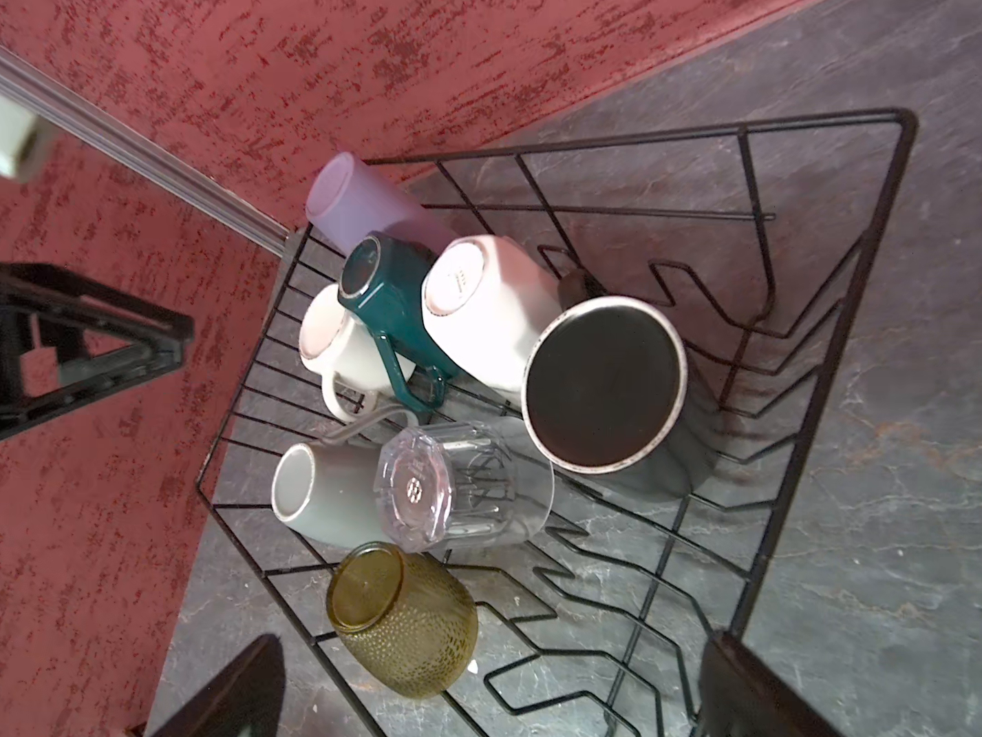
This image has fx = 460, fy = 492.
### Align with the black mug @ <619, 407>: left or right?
Easy: right.

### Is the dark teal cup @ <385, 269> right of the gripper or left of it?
Left!

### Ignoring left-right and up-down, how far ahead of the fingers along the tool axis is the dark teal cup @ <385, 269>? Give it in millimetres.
About 260 millimetres, forward only.

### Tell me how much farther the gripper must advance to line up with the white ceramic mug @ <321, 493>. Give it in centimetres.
About 19.4 centimetres, forward only.

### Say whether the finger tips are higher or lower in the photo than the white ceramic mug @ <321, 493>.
In the photo, the finger tips appear lower than the white ceramic mug @ <321, 493>.

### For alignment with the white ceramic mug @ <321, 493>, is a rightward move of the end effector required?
No.

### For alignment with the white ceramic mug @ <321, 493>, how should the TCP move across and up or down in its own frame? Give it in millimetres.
The gripper should go 108 millimetres left and 109 millimetres down.

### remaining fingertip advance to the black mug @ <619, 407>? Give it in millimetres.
120 millimetres forward.

